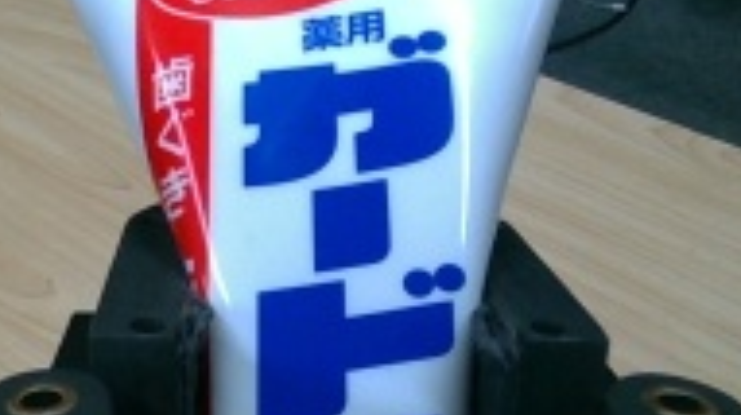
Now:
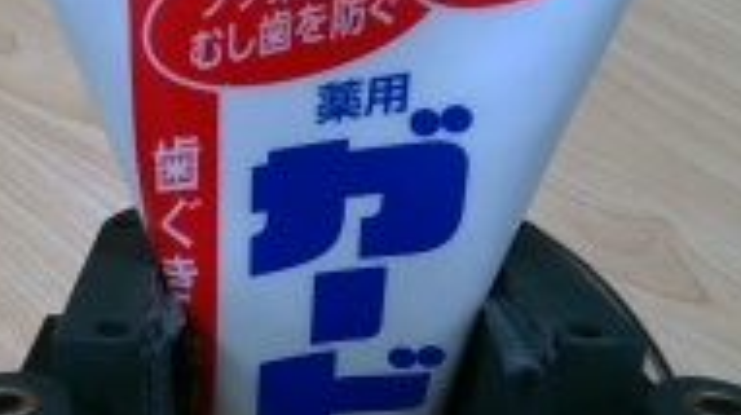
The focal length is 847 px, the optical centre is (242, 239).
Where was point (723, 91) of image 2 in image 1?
[624, 281]
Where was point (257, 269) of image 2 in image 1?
moved
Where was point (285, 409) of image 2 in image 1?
moved
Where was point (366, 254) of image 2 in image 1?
moved
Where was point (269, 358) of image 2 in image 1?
moved
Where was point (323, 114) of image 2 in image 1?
moved
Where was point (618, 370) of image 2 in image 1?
on the gripper
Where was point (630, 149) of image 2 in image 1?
hidden
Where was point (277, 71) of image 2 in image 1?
moved
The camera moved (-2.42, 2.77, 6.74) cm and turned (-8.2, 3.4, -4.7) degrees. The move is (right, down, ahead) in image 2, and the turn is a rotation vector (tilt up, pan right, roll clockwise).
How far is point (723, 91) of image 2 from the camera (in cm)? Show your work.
In image 1: (624, 281)
Lens distortion: small
With the camera's turn undone = (624, 281) rotated by (8.2, -3.4, 4.7) degrees = (566, 189)
Parallax in x = 566 − 723 = -157 px
Pixels from centre = 566 − 242 = 324 px
Depth = (focal length × move right − pixels from centre × move ahead) / parallax = (847 × (-2.42) − 324 × 6.74) / (-157) = (-2049.74 − 2183.76) / (-157) = -4233.5 / (-157) = 27.0 cm
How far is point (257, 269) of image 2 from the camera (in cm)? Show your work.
In image 1: it moved, so can't triangulate
Depth by eye ≈ 7.7 cm
